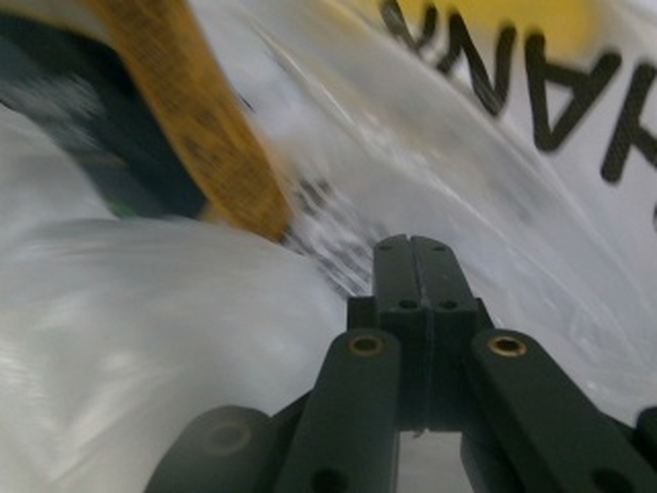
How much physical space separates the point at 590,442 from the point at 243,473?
3.9 cm

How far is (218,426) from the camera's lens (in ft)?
0.187

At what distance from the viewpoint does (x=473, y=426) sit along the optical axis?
69 millimetres

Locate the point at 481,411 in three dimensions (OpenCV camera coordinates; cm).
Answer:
(2.4, 2.6, 6.7)

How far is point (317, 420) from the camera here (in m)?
0.055

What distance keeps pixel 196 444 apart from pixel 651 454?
0.054 meters

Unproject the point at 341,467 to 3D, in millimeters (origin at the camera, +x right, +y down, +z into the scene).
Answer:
(2, 24, 48)

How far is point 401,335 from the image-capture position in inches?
3.07

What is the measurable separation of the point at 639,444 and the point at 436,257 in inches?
2.09

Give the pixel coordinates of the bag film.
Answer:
(551,216)

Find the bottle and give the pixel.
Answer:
(191, 132)

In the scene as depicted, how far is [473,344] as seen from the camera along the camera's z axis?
0.068 m

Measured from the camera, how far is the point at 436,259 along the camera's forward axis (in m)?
0.096

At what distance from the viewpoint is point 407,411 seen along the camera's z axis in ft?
0.250

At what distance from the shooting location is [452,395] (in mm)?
75
